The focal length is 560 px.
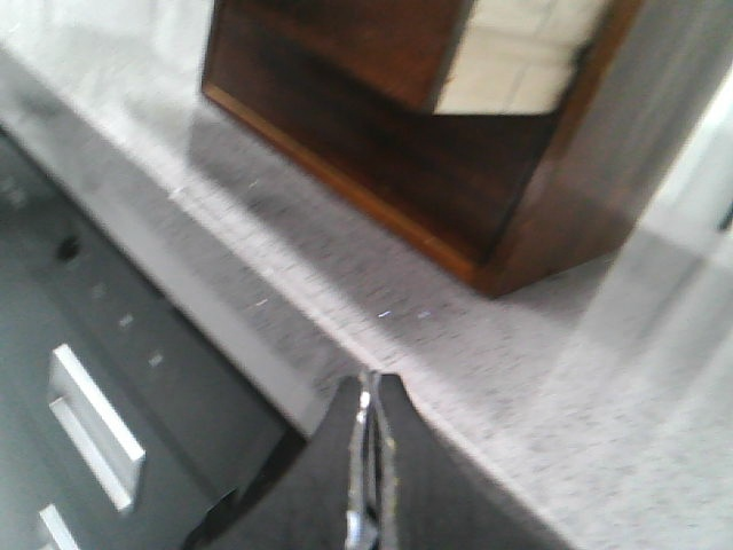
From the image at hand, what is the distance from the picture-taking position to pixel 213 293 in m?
0.344

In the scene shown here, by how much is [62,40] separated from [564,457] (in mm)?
583

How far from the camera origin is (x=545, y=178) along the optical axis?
320 mm

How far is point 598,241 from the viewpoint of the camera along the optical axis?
455 mm

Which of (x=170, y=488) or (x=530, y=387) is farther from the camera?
(x=170, y=488)

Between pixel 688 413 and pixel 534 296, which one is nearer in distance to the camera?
pixel 688 413

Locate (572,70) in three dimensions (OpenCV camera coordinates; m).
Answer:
(0.105, -0.101, 0.296)

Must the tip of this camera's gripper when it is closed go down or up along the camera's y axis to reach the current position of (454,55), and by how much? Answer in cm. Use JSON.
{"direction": "up", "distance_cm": 11.4}

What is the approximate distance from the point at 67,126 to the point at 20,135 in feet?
0.373

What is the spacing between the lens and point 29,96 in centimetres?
48.2

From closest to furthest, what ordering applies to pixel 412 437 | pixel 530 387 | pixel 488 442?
pixel 412 437 < pixel 488 442 < pixel 530 387

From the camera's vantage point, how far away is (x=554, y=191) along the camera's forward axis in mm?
331

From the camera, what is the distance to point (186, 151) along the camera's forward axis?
41.5 cm

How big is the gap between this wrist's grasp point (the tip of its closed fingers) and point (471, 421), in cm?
14.3

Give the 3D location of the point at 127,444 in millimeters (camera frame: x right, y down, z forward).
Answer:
(-210, 156, 489)

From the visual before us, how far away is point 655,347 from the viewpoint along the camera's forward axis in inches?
14.44

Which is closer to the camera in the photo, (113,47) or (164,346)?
(164,346)

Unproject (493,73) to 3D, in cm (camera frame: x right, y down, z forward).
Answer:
(5.4, -8.3, 24.8)

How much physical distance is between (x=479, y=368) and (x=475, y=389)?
17mm

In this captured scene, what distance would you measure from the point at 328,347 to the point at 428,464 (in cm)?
20.2

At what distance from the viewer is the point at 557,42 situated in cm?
27.1

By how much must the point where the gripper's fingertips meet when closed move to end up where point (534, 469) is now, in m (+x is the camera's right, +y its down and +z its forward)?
(0.067, 0.053, 0.117)

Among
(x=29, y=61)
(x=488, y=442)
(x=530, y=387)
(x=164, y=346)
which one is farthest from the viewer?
(x=29, y=61)

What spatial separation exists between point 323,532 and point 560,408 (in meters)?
0.236

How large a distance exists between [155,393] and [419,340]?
0.256 m

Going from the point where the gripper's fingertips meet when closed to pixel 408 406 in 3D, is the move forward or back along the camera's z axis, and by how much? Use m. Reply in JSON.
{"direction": "back", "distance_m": 0.020}

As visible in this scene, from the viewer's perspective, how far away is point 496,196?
340mm
